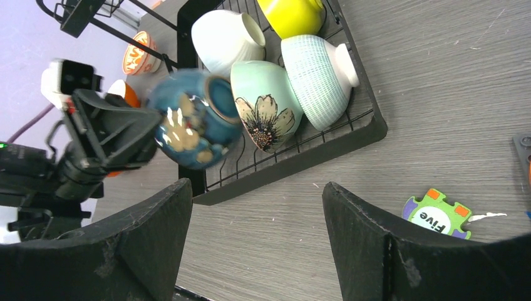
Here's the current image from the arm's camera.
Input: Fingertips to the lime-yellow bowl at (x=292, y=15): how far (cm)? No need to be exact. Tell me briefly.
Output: About 25 centimetres.
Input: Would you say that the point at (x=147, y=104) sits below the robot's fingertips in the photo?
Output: No.
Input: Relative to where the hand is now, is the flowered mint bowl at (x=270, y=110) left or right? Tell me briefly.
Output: Right, I think.
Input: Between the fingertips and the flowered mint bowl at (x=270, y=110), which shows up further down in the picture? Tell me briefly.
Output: The fingertips are further down in the picture.
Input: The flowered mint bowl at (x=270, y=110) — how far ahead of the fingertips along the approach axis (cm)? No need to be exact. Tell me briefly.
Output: 14 centimetres forward.
